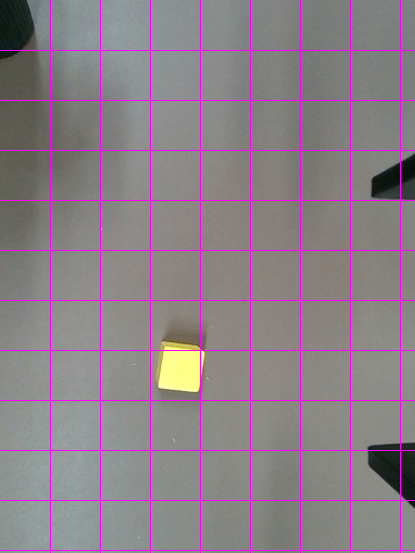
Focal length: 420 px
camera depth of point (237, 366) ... 55.4 cm
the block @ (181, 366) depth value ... 49.2 cm
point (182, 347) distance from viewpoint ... 50.6 cm
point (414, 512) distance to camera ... 60.2 cm
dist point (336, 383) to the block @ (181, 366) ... 23.7 cm
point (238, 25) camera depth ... 56.0 cm
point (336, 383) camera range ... 58.1 cm
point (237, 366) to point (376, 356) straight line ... 21.0 cm
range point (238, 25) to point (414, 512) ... 74.5 cm
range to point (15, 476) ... 50.3 cm
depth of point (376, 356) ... 59.3 cm
